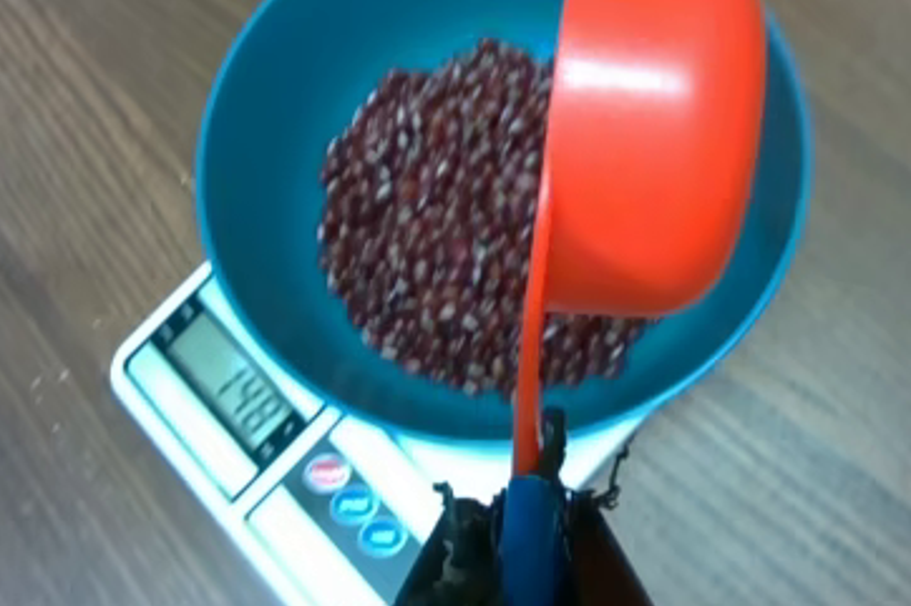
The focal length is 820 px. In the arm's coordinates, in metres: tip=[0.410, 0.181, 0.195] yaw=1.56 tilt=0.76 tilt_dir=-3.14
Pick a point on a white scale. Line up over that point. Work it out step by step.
White scale: at (310, 484)
Where the gripper would land: (553, 531)
Gap right in the image ≈ -0.082 m
Gap up in the image ≈ 0.015 m
Image right, in the arm's axes = (cos(yaw), sin(yaw)) = (cos(1.56), sin(1.56)) = (0.011, 1.000)
Image up, in the arm's axes = (-sin(yaw), cos(yaw)) = (-1.000, 0.011)
Move = gap right × image right + gap up × image up = -0.082 × (0.011, 1.000) + 0.015 × (-1.000, 0.011) = (-0.016, -0.082) m
Target = tip + move = (0.410, 0.181) + (-0.016, -0.082) = (0.394, 0.099) m
Length of the move = √((-0.016)² + (-0.082)²) = 0.084 m
Lined up before the move (within 0.02 m)? 0.084 ≥ 0.02, so no
